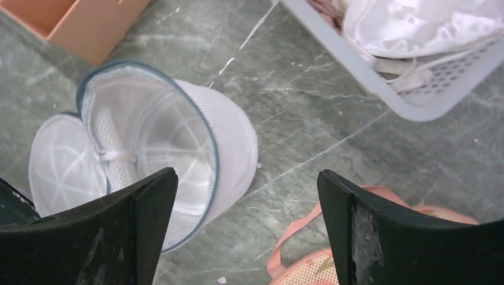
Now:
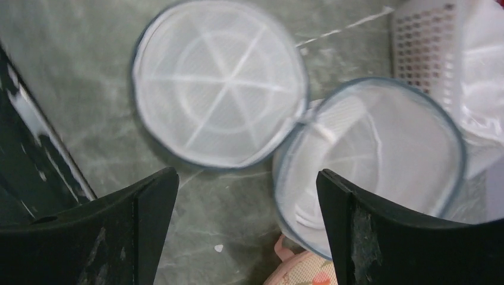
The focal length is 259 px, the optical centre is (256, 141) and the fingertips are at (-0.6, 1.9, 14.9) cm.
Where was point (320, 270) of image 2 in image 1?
[314, 278]
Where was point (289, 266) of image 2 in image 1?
[276, 283]
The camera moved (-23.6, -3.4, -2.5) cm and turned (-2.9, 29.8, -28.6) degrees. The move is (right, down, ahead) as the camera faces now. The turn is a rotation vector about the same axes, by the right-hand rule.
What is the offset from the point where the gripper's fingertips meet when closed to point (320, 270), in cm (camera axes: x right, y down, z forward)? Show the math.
Match in image 1: (314, 278)
Lens distortion: small
With the camera's turn undone = (314, 278) rotated by (2.9, -29.8, 28.6) degrees = (106, 250)
Disparity in x = 106 - 320 = -214 px
Pixels from centre = 106 - 256 = -150 px
Depth = (focal length * move right - pixels from centre * move ahead) / disparity = (259 * (-23.6) - (-150) * (-2.5)) / (-214) = (-6112.4 - 375) / (-214) = -6487.4 / (-214) = 30.3 cm
Right of the camera: about 7.5 cm
Down from the camera: about 15.3 cm
Offset = (right, down, depth) - fingertips = (7.5, 15.3, 30.3) - (-0.6, 1.9, 14.9) = (8.1, 13.4, 15.4) cm
Would closing now pinch that exact spot? no
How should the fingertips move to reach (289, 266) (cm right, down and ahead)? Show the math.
Match in image 1: (276, 283)
Lens distortion: small
With the camera's turn undone = (276, 283) rotated by (2.9, -29.8, 28.6) degrees = (57, 245)
Disparity in x = 57 - 289 = -232 px
Pixels from centre = 57 - 256 = -199 px
Depth = (focal length * move right - pixels from centre * move ahead) / disparity = (259 * (-23.6) - (-199) * (-2.5)) / (-232) = (-6112.4 - 497.5) / (-232) = -6609.9 / (-232) = 28.5 cm
Right of the camera = (x - centre x) * depth / focal length = (289 - 256) * 28.5 / 259 = 3.6 cm
Down from the camera = (y - centre y) * depth / focal length = (266 - 141) * 28.5 / 259 = 13.8 cm
Offset = (right, down, depth) - fingertips = (3.6, 13.8, 28.5) - (-0.6, 1.9, 14.9) = (4.2, 11.9, 13.6) cm
Would closing now pinch that exact spot? no
